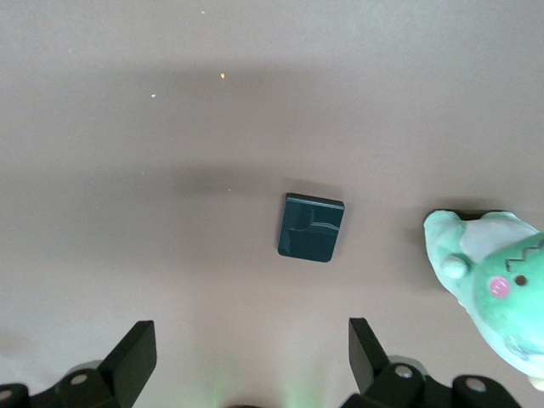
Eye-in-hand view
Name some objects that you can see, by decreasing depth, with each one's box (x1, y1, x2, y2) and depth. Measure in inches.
- dark teal box: [278, 193, 345, 263], 16.0 in
- green plush toy: [424, 210, 544, 391], 11.0 in

